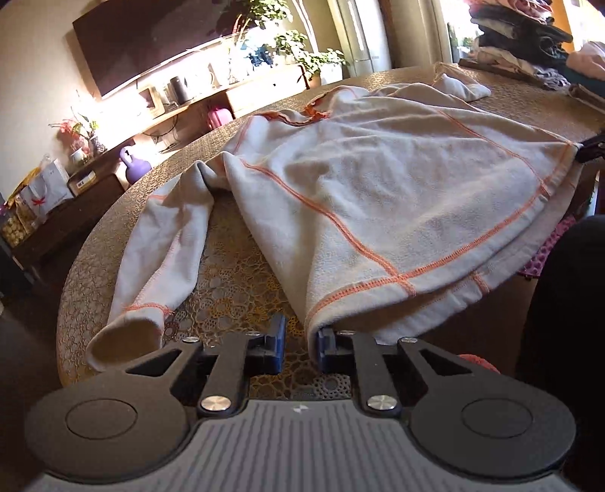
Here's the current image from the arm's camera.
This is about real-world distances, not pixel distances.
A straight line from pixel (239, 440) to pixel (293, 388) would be 4.3 inches long.
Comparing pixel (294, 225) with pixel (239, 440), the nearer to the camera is pixel (239, 440).
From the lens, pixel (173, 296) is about 8.1 inches away.
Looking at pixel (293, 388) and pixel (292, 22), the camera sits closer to pixel (293, 388).
